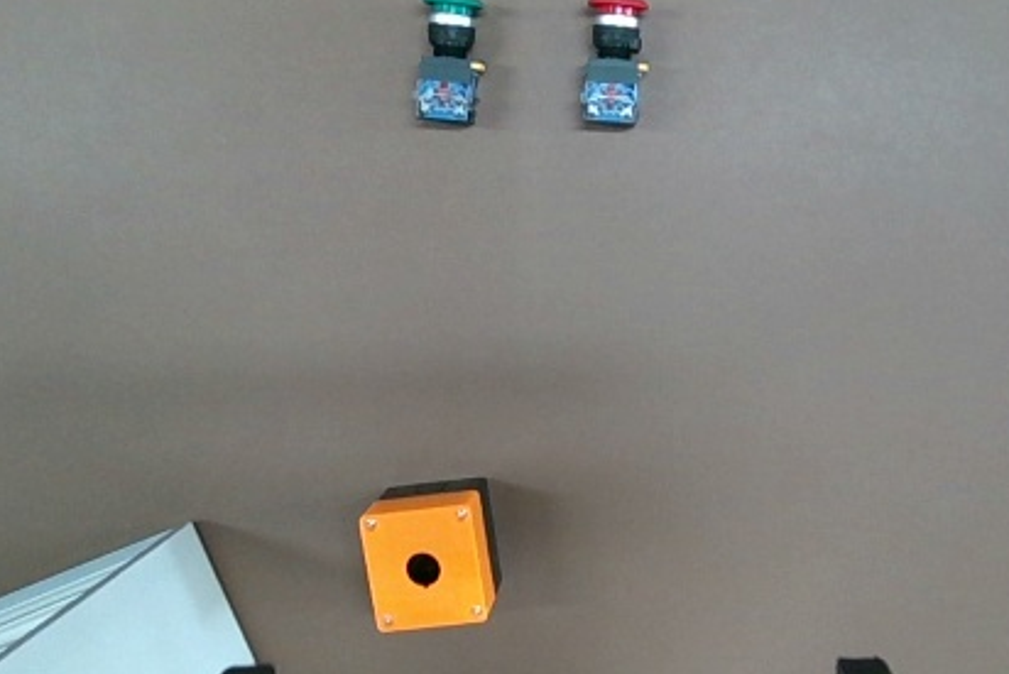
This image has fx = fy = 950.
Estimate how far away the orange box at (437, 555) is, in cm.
59.2
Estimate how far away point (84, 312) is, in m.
0.644
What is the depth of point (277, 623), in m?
0.670
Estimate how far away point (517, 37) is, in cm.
61.2
